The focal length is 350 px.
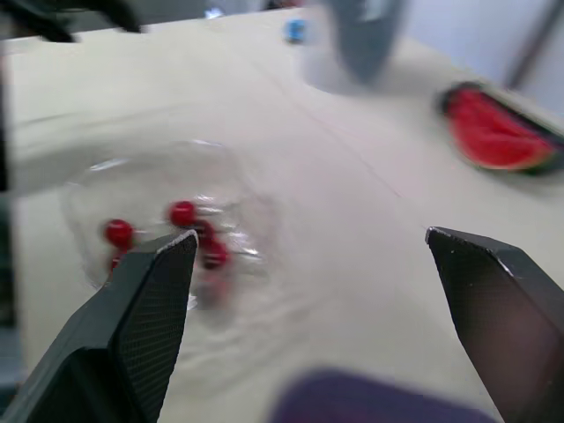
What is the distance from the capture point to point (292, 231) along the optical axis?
0.358 m

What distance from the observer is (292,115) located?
514 mm

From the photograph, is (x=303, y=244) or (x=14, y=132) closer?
(x=303, y=244)

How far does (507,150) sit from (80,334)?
1.577ft

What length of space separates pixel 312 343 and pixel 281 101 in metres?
0.380

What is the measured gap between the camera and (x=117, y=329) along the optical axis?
57 millimetres

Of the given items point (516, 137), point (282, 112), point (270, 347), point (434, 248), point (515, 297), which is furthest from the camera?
point (282, 112)

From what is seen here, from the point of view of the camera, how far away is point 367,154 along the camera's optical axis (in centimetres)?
45.8

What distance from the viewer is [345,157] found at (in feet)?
1.478

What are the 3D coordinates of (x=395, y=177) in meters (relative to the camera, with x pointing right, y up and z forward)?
(0.141, 0.045, 0.430)

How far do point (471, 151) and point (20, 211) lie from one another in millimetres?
533

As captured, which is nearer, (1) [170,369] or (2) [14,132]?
(1) [170,369]

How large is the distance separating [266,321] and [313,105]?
361mm

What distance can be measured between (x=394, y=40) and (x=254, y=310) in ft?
1.571

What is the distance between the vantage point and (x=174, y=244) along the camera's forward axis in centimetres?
8.4

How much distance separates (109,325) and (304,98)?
535 mm

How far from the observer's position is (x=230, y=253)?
0.338 m

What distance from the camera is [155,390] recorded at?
68 mm

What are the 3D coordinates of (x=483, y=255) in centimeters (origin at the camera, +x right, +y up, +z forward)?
(4.4, -0.9, 7.4)

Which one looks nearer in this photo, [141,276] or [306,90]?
[141,276]

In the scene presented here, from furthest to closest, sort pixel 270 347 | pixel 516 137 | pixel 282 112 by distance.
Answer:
pixel 282 112, pixel 516 137, pixel 270 347

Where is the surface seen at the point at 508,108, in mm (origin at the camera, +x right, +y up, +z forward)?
(303, 141, 459)

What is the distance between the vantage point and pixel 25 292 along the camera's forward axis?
0.305m
